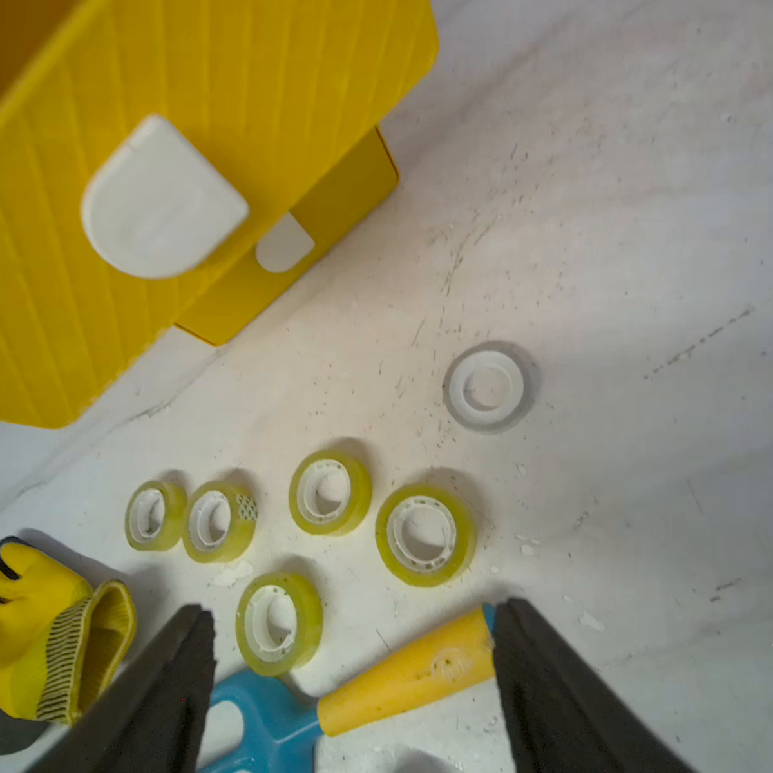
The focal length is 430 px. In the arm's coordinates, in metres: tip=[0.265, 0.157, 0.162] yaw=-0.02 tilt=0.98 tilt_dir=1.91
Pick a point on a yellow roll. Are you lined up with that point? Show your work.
Yellow roll: at (272, 653)
Where the gripper would land if it went straight down: (487, 607)
Error right in the picture ≈ -0.116 m
Error up in the picture ≈ -0.024 m
Picture right, in the arm's axes = (cos(yaw), sin(yaw)) = (cos(-0.02), sin(-0.02)) = (1.000, -0.020)
Picture up, in the arm's axes = (-sin(yaw), cos(yaw)) = (0.020, 1.000)
Move = error right · picture right + error up · picture up = -0.116 · (1.000, -0.020) + (-0.024) · (0.020, 1.000) = (-0.116, -0.022) m
Goal = tip + move = (0.265, 0.157) + (-0.116, -0.022) = (0.149, 0.135) m
Length of the move = √((-0.116)² + (-0.022)²) = 0.118 m
Lined up (within 0.02 m)? 0.118 ≥ 0.02, so no
